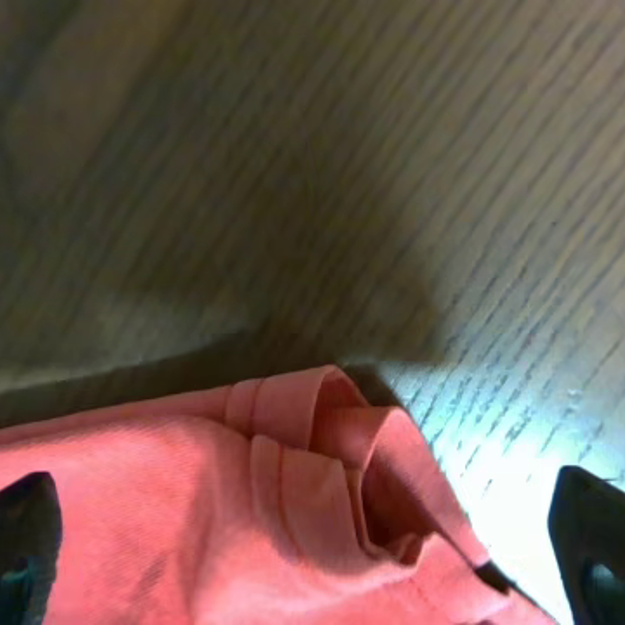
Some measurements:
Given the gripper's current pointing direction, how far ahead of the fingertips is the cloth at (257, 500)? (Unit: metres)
0.009m

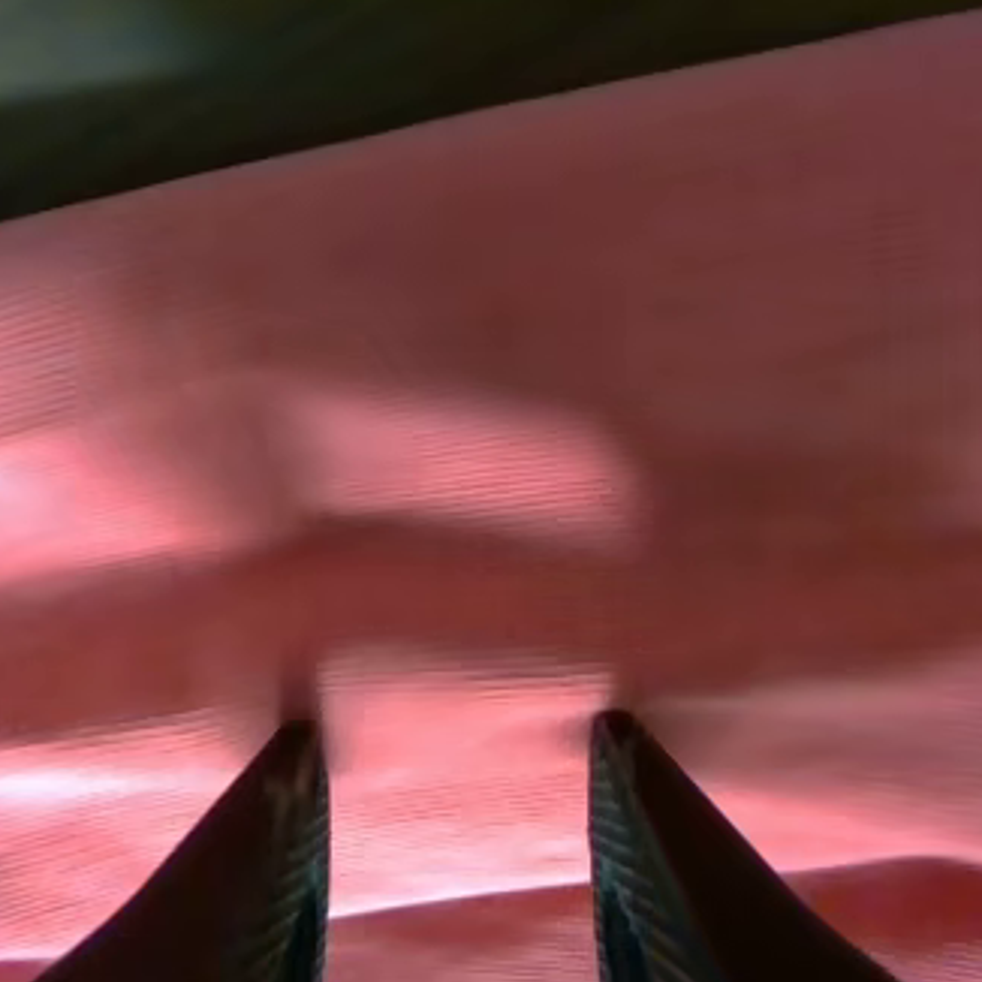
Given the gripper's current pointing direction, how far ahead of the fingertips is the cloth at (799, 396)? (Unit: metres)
0.013m

